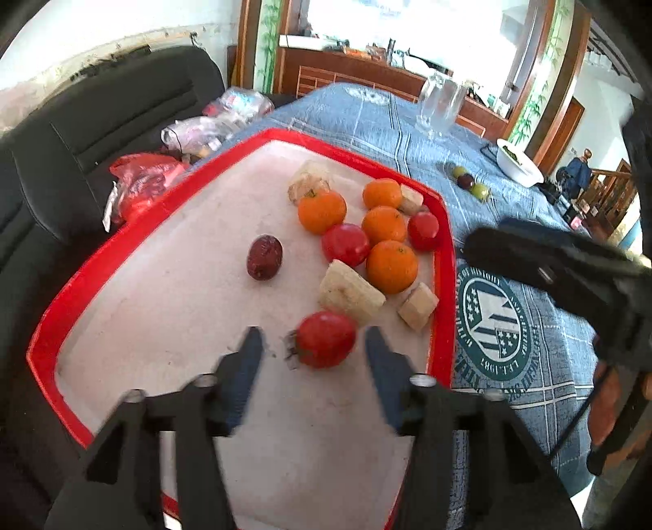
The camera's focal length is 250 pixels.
What would you say the width of the dark red date @ (x=263, y=257) is? Roughly is fine.
Answer:
~2 centimetres
In this picture, how far from the camera is the dark red date @ (x=263, y=257)? Roughly is fine.
Answer:
~14 centimetres
Seen from the camera, which is farther off, the blue checked tablecloth @ (x=499, y=212) or the red-rimmed tray @ (x=443, y=261)?
Answer:
the blue checked tablecloth
